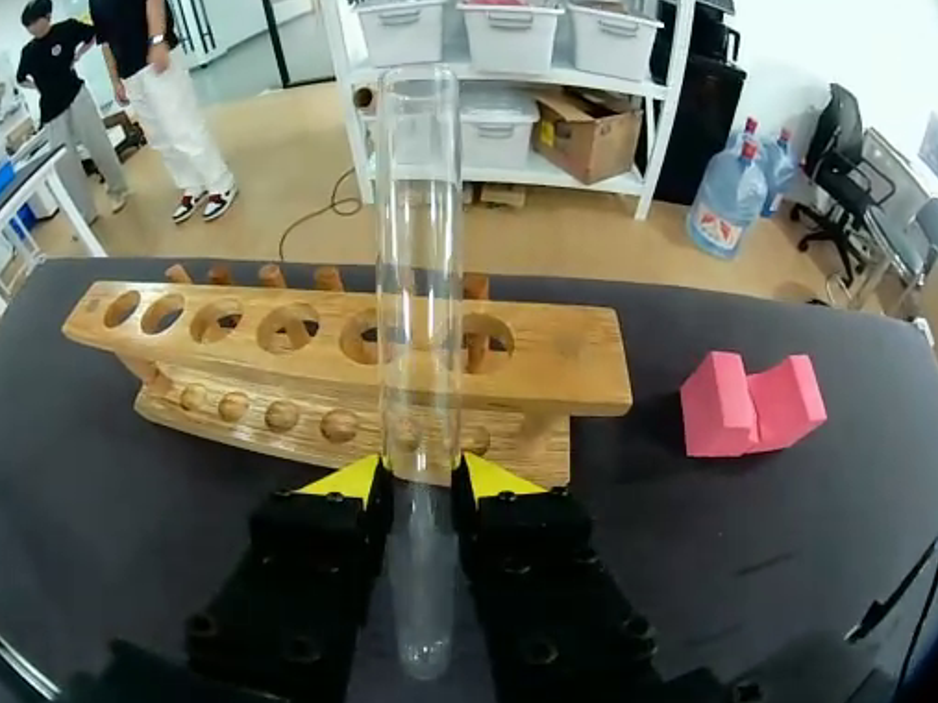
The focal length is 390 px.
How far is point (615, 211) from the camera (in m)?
1.447
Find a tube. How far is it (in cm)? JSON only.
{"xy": [417, 171], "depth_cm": 9.6}
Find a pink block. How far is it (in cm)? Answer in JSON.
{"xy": [718, 404], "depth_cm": 14.1}
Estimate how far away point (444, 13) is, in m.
1.006
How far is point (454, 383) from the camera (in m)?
0.097
